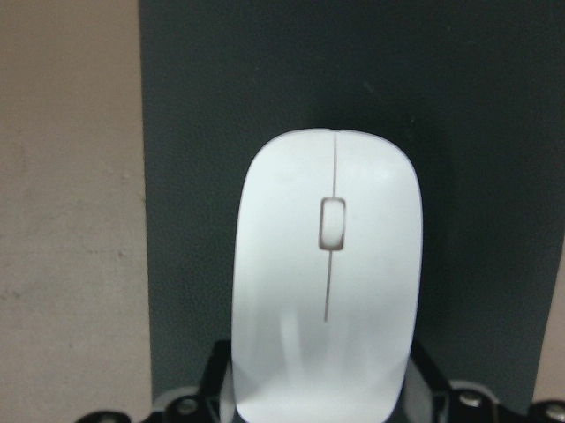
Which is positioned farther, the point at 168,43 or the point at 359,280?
the point at 168,43

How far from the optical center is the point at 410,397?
139mm

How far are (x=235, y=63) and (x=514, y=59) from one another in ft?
0.333

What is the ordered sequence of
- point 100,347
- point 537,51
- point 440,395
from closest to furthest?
point 440,395 → point 537,51 → point 100,347

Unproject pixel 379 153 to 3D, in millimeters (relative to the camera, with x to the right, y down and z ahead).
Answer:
(30, -18, 129)

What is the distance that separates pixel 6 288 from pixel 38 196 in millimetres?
44

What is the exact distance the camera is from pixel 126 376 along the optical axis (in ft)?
0.587

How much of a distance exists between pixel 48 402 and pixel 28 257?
0.223ft

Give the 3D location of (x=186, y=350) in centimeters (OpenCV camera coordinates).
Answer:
(-4.2, 5.9, 17.5)

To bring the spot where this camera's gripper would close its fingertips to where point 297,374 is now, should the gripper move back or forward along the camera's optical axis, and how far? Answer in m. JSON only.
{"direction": "back", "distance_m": 0.026}

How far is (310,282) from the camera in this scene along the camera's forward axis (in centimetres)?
13.0

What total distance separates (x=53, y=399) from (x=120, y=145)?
0.391 ft

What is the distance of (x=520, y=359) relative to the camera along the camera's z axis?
0.565ft

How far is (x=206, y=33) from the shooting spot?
149 mm

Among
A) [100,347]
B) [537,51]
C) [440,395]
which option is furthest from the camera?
[100,347]

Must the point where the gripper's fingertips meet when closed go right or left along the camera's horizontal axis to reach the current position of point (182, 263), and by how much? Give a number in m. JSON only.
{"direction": "left", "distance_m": 0.053}

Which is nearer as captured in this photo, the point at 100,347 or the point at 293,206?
the point at 293,206

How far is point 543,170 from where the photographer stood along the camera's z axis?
15.6cm

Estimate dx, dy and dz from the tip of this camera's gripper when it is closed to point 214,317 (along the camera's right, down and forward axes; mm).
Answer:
(-41, -13, 12)

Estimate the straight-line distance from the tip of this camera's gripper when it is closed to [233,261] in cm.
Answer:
5.0

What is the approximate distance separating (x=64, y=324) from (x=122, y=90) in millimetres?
102

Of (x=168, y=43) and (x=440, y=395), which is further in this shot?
(x=168, y=43)

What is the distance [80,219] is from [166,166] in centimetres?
4.2

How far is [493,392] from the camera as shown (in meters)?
0.176

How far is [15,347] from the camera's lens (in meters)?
0.178

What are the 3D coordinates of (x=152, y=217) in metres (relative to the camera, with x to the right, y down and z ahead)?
(-0.053, 0.002, 0.164)

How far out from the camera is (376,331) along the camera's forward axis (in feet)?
0.433
